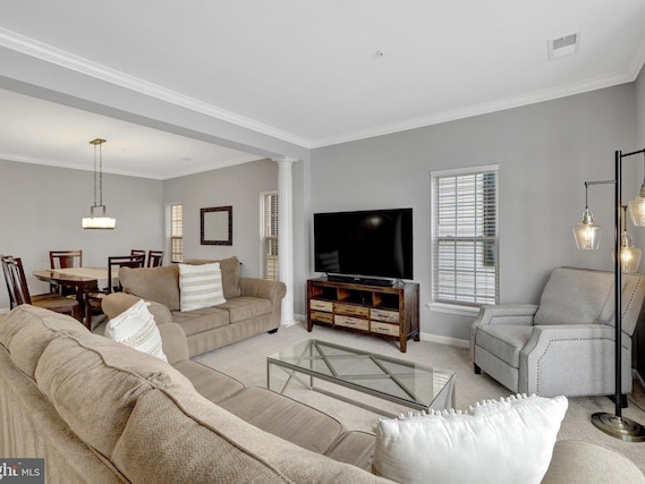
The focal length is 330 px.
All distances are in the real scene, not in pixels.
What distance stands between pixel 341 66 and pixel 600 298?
9.04 ft

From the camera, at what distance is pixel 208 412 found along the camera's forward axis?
70 cm

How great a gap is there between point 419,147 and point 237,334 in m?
3.03

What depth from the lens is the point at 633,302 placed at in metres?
2.35

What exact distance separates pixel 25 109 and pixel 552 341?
542 cm

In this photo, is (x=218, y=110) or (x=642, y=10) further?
(x=218, y=110)

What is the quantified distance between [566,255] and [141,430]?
3.60 meters

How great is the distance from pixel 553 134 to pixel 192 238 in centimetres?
617

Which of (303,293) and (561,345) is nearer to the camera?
(561,345)

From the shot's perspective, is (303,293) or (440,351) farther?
(303,293)

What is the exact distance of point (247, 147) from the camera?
405cm

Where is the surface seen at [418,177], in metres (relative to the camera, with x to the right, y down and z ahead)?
(1.15, -0.77, 3.92)

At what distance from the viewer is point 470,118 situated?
357 cm

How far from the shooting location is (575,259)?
3.04m

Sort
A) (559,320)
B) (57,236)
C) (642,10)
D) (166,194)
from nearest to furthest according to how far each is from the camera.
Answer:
1. (642,10)
2. (559,320)
3. (57,236)
4. (166,194)

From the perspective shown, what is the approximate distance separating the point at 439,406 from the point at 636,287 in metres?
1.77

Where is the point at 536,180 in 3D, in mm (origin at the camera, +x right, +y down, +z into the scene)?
(2099, -598, 3209)

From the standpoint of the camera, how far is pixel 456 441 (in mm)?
716

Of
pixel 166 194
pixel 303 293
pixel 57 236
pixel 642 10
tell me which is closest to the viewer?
pixel 642 10

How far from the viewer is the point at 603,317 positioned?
8.19 ft

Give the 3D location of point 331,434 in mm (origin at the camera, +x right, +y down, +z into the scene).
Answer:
(39, 796, 1370)

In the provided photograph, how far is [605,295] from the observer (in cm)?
254

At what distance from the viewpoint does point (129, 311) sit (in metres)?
1.83
